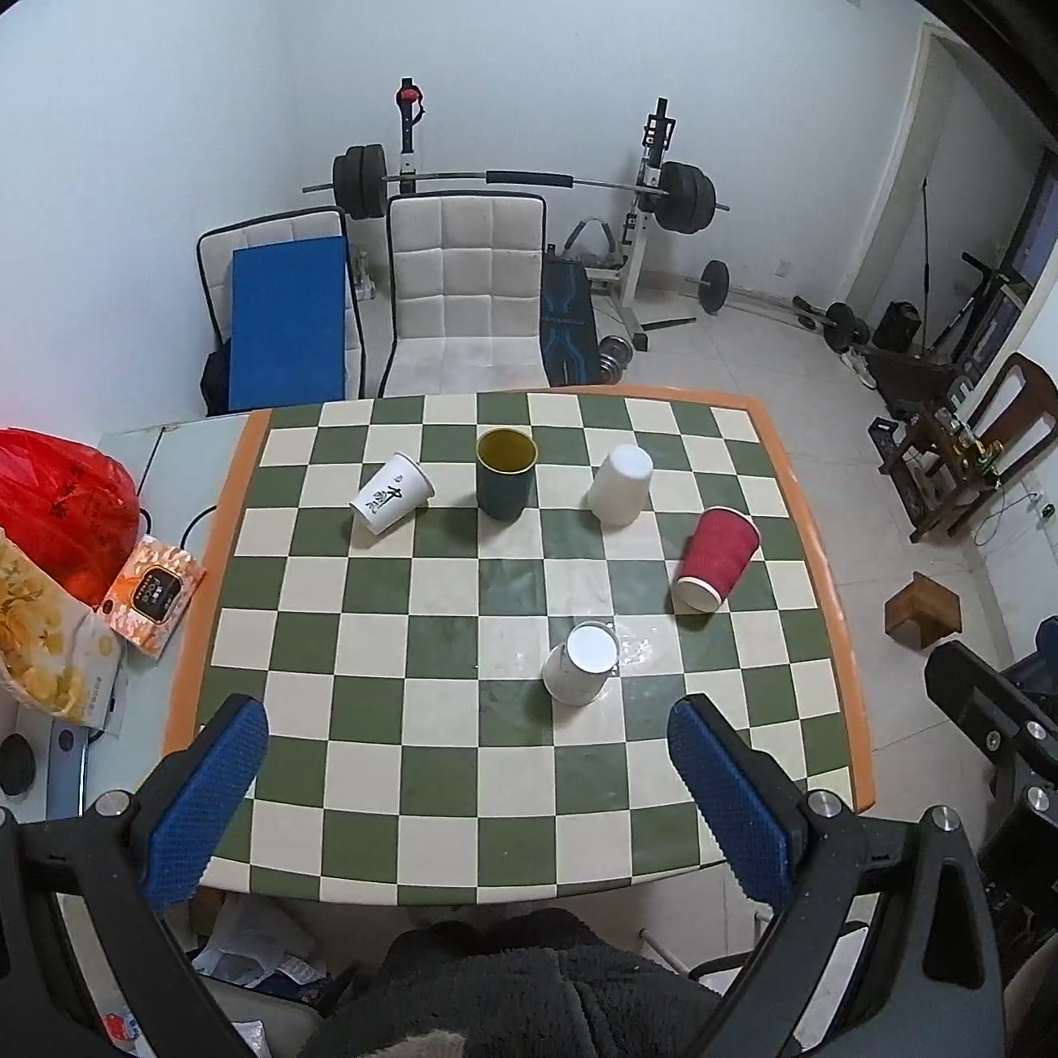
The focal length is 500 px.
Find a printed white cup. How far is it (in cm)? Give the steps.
Position in the image: (391, 493)
Edge pixels: (364, 524), (420, 468)
Size in pixels = sqrt((420 - 364)**2 + (524 - 468)**2) = 79 px
True size ~ 8.9 cm
Distance = focal length * true size / size in pixels = 500 * 8.9 / 79 = 56.3 cm
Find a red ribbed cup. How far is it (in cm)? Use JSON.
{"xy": [716, 558], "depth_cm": 51.2}
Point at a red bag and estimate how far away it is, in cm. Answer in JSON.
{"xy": [43, 501], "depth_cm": 44.0}
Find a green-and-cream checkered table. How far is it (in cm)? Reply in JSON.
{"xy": [381, 815], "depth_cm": 42.9}
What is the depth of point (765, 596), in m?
0.544
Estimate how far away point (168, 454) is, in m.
0.661
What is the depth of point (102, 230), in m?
0.567
